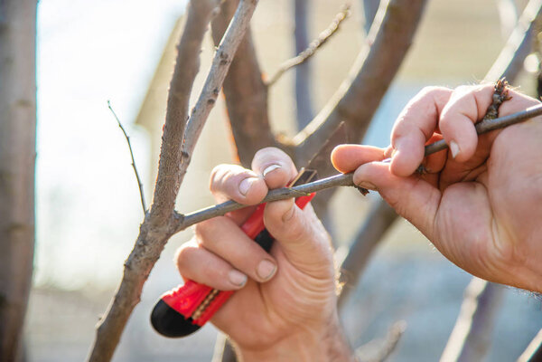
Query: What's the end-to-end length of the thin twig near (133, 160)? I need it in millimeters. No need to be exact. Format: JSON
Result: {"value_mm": 78}
